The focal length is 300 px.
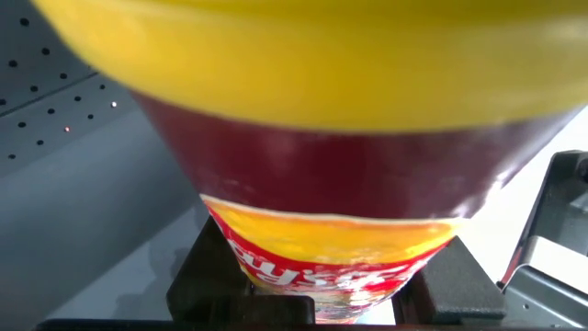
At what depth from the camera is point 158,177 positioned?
286mm

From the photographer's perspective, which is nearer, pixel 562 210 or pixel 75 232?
pixel 75 232

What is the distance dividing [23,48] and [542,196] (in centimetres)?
61.3

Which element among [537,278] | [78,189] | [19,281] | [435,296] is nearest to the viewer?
[435,296]

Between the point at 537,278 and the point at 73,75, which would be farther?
the point at 537,278

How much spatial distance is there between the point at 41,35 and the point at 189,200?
0.178 m

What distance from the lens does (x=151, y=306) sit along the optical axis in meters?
0.220

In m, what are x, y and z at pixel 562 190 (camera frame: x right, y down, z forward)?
(0.375, 0.032, 0.419)

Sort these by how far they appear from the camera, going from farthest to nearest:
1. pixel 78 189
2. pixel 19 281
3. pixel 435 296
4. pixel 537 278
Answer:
1. pixel 537 278
2. pixel 78 189
3. pixel 19 281
4. pixel 435 296

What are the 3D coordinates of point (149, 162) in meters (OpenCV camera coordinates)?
(-0.143, -0.006, 0.296)

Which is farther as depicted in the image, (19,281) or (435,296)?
(19,281)

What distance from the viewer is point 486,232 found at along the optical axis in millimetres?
432

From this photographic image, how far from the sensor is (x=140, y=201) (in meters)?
0.271

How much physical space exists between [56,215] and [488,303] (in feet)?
1.025

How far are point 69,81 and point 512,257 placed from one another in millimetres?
554

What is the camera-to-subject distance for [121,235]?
251 mm

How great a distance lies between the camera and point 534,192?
0.471 m

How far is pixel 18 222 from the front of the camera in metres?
0.251

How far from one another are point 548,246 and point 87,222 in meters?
0.501

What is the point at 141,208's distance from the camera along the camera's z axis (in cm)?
26.7

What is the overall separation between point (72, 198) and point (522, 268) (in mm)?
489

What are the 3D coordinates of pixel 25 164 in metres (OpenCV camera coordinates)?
(-0.256, -0.004, 0.284)

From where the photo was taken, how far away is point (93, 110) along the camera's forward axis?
12.00 inches
